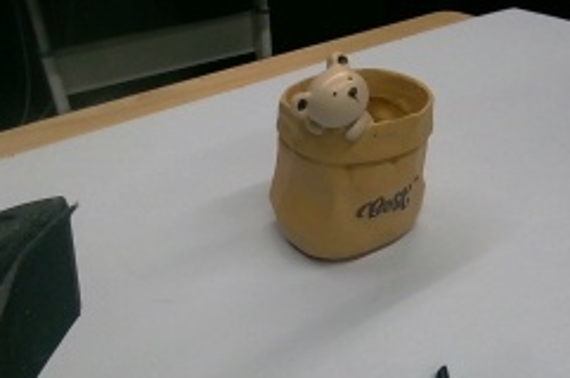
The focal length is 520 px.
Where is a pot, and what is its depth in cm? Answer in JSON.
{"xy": [351, 168], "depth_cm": 23.9}
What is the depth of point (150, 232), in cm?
29.9
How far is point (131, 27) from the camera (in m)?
1.683
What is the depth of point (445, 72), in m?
0.479
